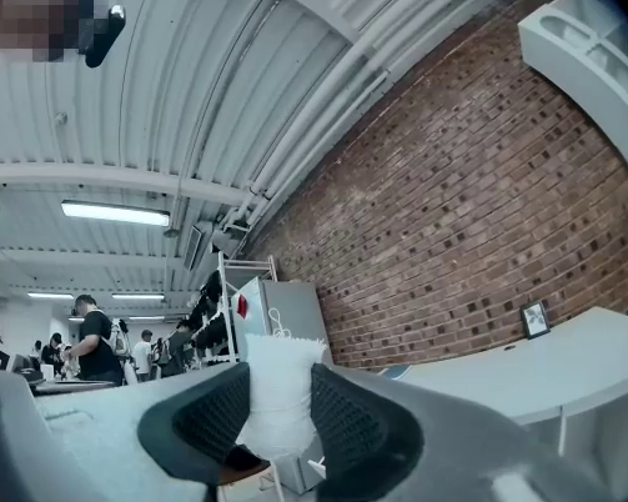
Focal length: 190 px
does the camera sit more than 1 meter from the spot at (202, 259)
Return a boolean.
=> true
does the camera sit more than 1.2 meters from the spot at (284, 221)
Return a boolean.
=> true
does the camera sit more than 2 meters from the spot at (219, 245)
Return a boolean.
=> true
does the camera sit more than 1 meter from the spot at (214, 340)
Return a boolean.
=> true
